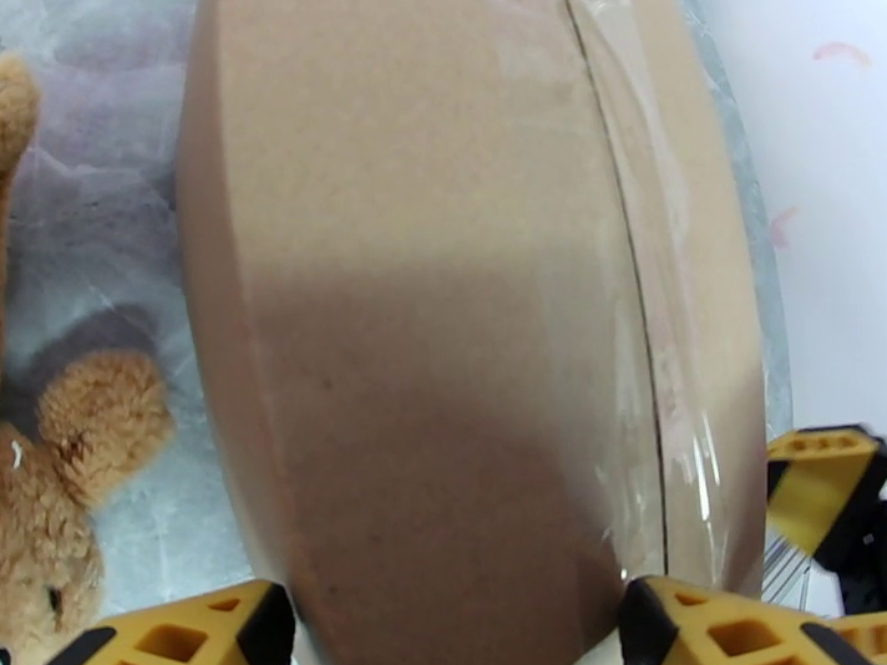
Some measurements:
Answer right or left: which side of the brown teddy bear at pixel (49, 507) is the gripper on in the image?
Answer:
right
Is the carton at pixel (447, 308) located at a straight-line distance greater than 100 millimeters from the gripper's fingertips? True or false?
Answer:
false
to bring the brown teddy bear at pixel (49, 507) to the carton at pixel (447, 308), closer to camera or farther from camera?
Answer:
closer
